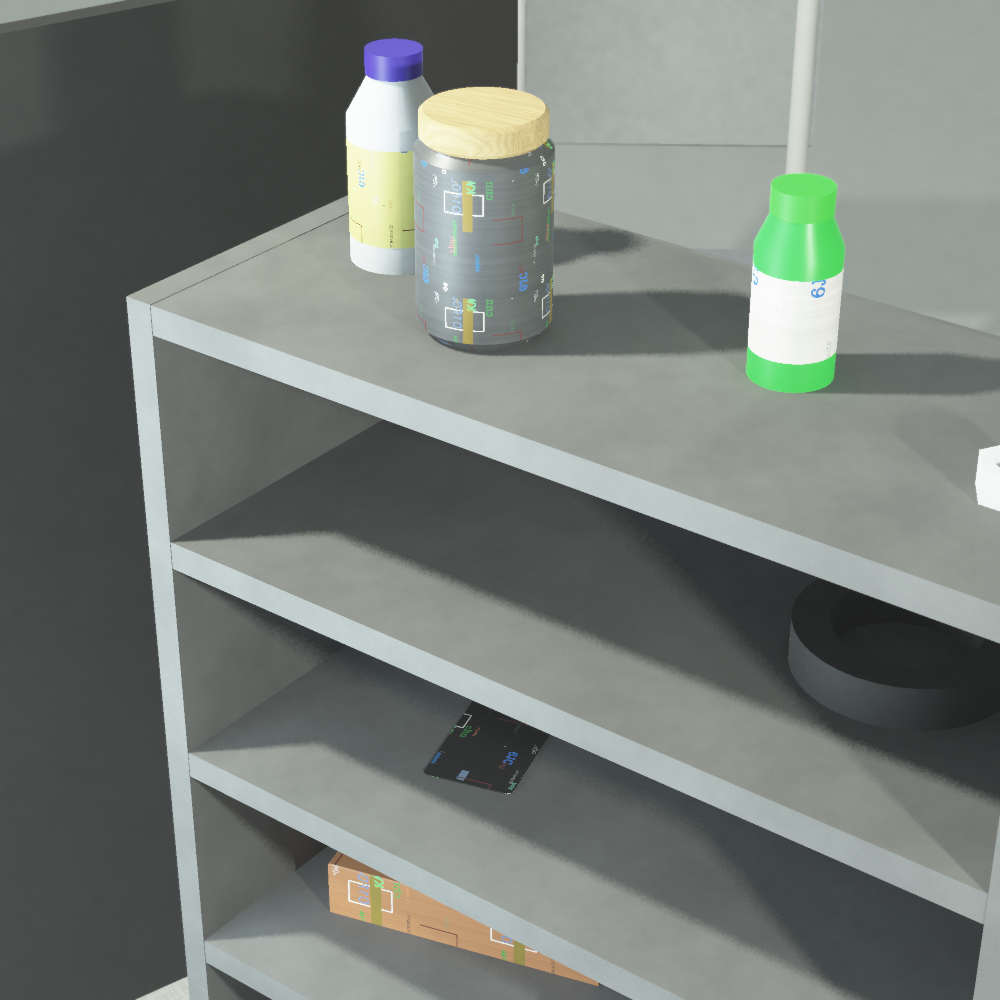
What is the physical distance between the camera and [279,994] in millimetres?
1302

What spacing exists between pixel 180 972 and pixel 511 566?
878mm

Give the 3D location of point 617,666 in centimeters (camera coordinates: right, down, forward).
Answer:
(5.8, 8.3, 108.5)

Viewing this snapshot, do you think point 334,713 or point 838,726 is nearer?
point 838,726

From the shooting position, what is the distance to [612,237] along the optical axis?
119.8 cm

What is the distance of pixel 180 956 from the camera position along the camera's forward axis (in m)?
1.90

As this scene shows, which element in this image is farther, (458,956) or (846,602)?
(458,956)

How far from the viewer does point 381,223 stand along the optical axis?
1.14 meters

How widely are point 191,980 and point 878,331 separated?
1.967 ft

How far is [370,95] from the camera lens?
3.665 ft

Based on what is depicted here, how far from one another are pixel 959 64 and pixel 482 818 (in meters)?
4.25

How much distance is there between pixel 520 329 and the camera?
106.7 centimetres

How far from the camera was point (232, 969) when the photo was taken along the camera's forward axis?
1.32m

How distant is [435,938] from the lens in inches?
52.24

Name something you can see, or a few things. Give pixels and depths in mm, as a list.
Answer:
- card (487, 750): 1260 mm

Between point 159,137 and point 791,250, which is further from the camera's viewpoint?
point 159,137

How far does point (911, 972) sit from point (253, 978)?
0.42 m

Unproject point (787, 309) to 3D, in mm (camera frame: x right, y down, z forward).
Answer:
(133, -88, 1014)
